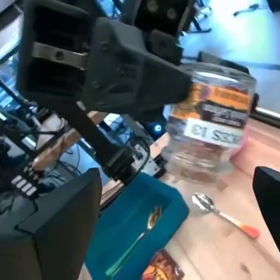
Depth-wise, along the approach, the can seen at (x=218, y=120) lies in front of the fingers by 2.5 cm.
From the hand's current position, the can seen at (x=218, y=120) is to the right.
